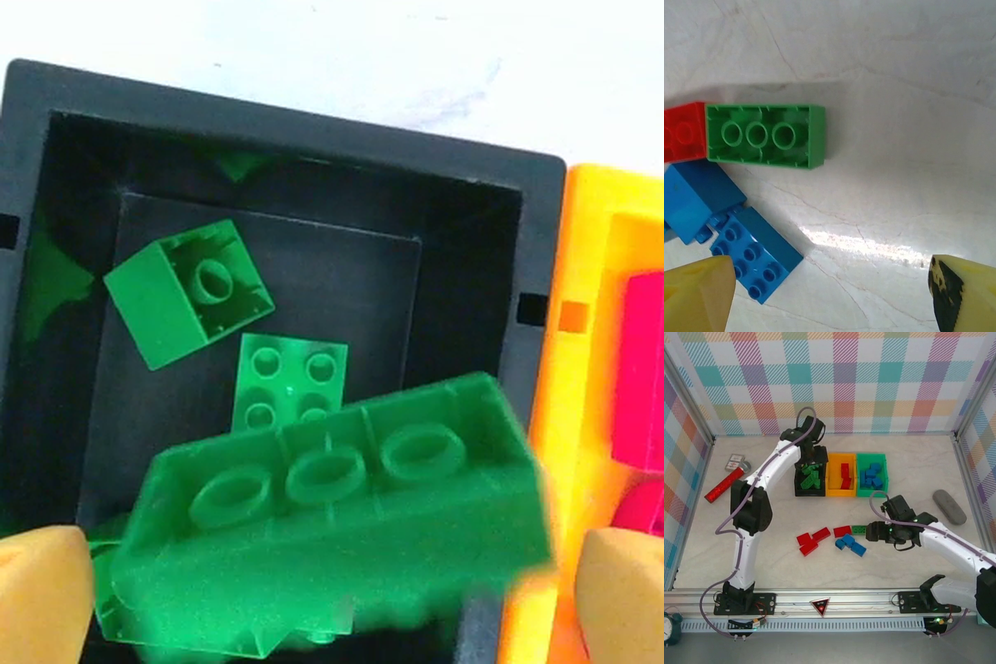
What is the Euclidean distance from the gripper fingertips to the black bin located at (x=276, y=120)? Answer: 3.5 inches
